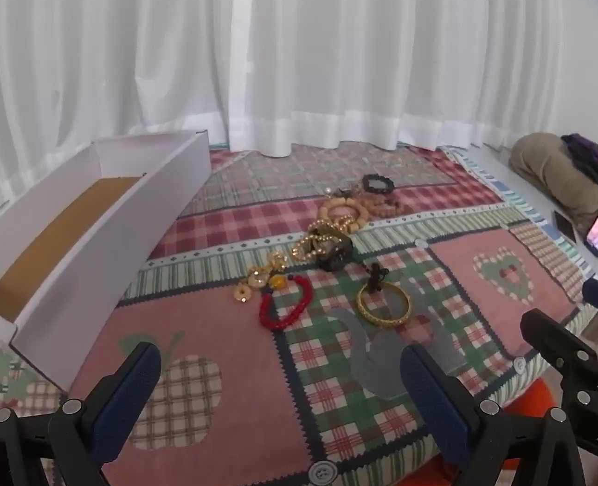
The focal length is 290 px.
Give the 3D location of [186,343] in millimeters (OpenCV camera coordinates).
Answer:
(-115, 103, 265)

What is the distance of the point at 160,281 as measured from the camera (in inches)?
12.99

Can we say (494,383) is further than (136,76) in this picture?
No

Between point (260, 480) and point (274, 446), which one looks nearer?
point (260, 480)

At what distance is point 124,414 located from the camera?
63 mm

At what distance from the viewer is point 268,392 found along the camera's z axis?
0.753 ft

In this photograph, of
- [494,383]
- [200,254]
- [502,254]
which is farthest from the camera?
[502,254]

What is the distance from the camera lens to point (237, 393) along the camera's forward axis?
0.23m

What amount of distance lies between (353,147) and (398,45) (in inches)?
12.14

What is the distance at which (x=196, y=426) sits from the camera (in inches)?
7.67

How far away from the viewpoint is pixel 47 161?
512 mm

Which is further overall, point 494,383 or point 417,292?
point 417,292

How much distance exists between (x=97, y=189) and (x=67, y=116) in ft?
0.73

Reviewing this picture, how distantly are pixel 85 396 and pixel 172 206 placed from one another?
0.31 metres

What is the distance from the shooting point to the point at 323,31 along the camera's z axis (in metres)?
0.53

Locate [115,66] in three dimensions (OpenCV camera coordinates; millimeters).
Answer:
(-396, -408, 453)

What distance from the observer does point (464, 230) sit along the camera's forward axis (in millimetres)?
449

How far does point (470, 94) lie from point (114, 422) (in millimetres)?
1078

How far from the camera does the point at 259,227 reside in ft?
1.39

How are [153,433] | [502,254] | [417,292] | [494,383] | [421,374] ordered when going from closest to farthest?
[421,374]
[153,433]
[494,383]
[417,292]
[502,254]

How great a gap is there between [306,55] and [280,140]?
22.4 centimetres

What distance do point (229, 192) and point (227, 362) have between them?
0.33 metres

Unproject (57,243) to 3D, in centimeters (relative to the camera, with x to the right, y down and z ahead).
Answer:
(-42.5, -0.8, 37.4)
